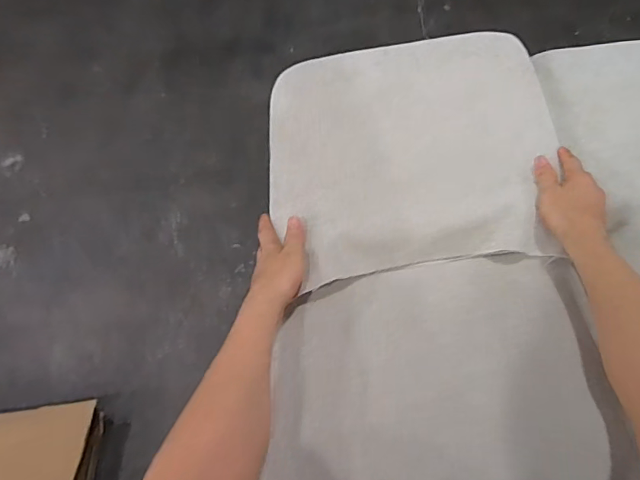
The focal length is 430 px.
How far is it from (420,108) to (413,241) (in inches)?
8.36

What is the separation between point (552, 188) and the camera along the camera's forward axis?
1.742 feet

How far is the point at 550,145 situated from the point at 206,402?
1.838ft

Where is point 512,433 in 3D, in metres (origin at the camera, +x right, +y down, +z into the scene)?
(0.204, 0.205, 0.418)

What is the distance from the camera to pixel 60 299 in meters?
2.137

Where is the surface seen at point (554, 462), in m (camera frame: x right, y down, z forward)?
(0.236, 0.224, 0.389)

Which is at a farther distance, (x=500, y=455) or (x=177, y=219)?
(x=177, y=219)

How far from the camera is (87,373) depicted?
190.7cm

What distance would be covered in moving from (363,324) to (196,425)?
22.5cm

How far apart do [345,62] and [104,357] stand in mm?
1689

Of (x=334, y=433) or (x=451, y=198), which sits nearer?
(x=334, y=433)

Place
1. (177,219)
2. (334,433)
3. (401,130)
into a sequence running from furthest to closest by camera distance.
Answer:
(177,219) > (401,130) > (334,433)

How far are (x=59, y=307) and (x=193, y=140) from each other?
109.3cm

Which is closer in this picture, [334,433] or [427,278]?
[334,433]

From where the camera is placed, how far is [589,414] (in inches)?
16.03

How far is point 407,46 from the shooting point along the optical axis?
742 mm

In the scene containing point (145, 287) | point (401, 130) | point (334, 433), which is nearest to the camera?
point (334, 433)

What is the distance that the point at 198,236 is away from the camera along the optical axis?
217.4 centimetres

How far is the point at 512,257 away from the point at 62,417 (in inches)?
65.56

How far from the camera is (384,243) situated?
0.594 m

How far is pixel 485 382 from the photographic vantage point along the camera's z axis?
460mm

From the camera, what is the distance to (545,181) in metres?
0.543

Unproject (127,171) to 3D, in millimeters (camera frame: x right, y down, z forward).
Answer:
(-1004, -359, 2602)
